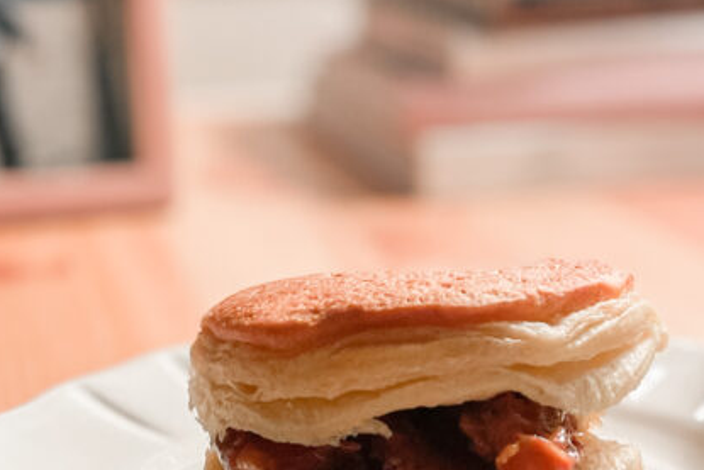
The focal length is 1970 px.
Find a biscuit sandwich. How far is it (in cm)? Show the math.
Position in the image: (423, 440)
Endpoints: (204, 460), (631, 447)
Span in the image = √((631 - 204)² + (460 - 447)²) = 427 px
Actual span ≈ 8.0 cm
Distance = focal length × actual span / span in the image = 1970 × 8.0 / 427 = 36.9 cm
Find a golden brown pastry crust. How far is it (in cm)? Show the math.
Position in the image: (423, 370)
Endpoints: (190, 399), (664, 340)
Span in the image = √((664 - 190)² + (399 - 340)²) = 478 px
Actual span ≈ 8.8 cm
Distance = focal length × actual span / span in the image = 1970 × 8.8 / 478 = 36.3 cm
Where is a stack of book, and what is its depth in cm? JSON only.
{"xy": [577, 65], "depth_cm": 74.5}
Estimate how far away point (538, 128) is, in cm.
74.0
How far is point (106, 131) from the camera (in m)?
0.68
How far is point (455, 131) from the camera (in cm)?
72.1
